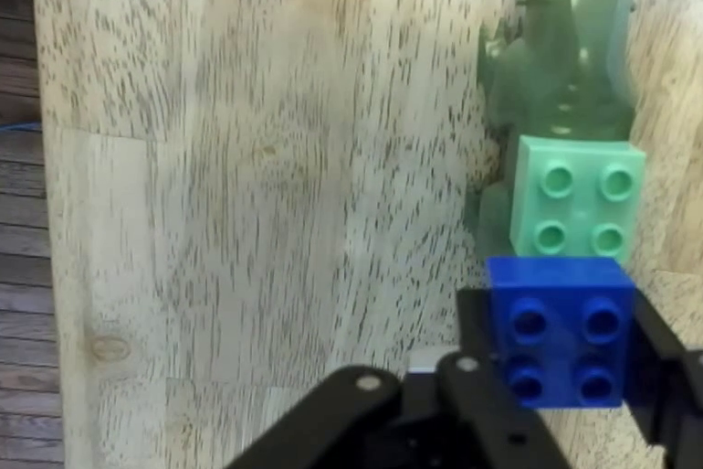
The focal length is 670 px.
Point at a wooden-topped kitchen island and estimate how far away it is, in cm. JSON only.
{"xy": [253, 191], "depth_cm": 24.6}
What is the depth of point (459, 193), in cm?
25.5
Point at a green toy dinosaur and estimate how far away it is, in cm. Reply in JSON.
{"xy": [578, 54], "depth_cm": 18.7}
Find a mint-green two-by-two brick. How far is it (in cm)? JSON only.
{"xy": [578, 197], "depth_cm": 18.2}
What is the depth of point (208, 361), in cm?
27.3
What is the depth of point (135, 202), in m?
0.244
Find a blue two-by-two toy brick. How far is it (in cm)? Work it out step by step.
Location: (563, 337)
Edge pixels: (561, 257), (563, 408)
Size in the image = √((563 - 561)² + (408 - 257)²) = 151 px
Physical size ≈ 3.7 cm
Depth = focal length × physical size / size in the image = 670 × 3.7 / 151 = 16.4 cm
